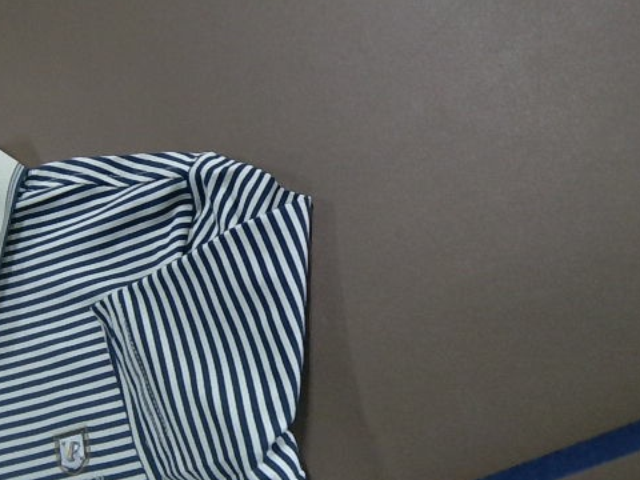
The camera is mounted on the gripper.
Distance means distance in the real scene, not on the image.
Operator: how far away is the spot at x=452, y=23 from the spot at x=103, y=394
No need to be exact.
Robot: About 25 centimeters.
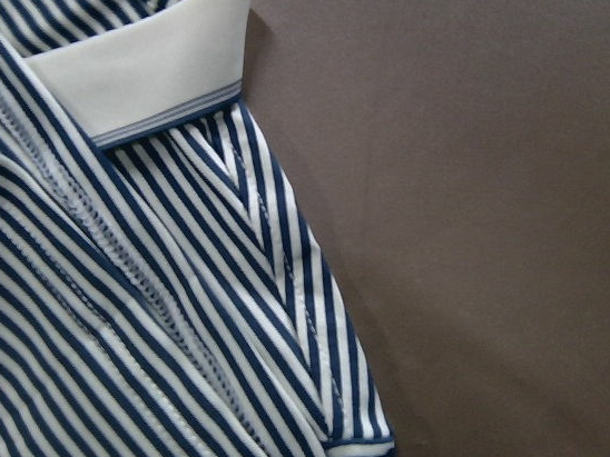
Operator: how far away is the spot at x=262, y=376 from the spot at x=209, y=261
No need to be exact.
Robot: About 4 centimeters.
